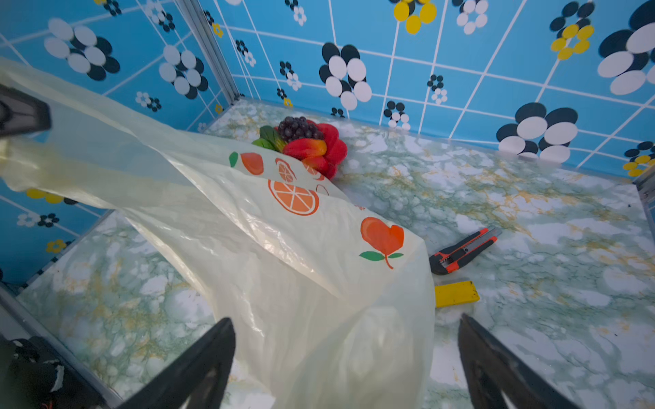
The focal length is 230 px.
Measured left/right from the fingertips, the orange-black cutter at pixel <464, 250> sits 21.9 cm to the right.
Measured from the fingertips, the flat yellow strip at pixel <455, 294> is 35.2 cm away.
